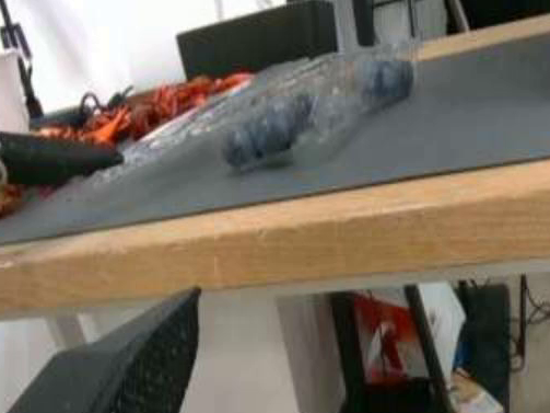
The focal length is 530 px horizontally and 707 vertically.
How far is point (436, 311) from me, looking through this camera? -> In this image, the depth of point (436, 311) is roughly 123 cm.
How far is point (465, 10) from me, looking through this camera? -> In this image, the depth of point (465, 10) is roughly 265 cm.
How far is point (401, 336) from me, looking through this camera? -> In this image, the depth of point (401, 336) is roughly 135 cm.
How far is point (375, 207) from me, looking through this camera? -> In this image, the depth of point (375, 207) is roughly 22 cm.
